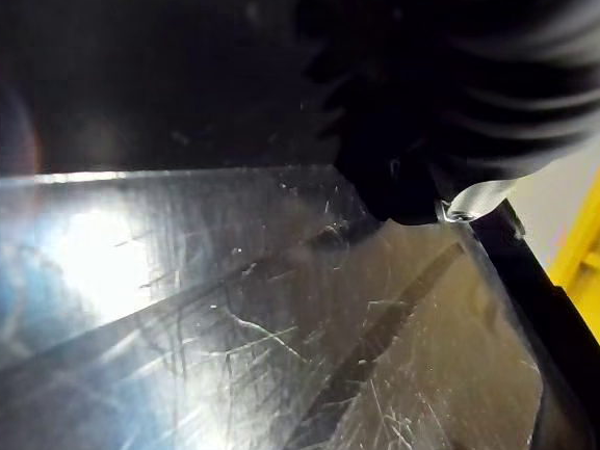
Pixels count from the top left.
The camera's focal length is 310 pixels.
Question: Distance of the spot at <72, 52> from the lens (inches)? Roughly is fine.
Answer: 3 in.

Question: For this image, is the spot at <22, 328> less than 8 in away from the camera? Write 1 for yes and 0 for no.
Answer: 1

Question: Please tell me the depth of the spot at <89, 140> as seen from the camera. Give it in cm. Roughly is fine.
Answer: 9 cm.

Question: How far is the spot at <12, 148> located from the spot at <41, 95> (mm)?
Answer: 15 mm.

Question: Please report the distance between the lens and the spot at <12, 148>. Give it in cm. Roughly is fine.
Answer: 8 cm.

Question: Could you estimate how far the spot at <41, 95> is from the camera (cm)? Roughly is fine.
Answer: 7 cm.

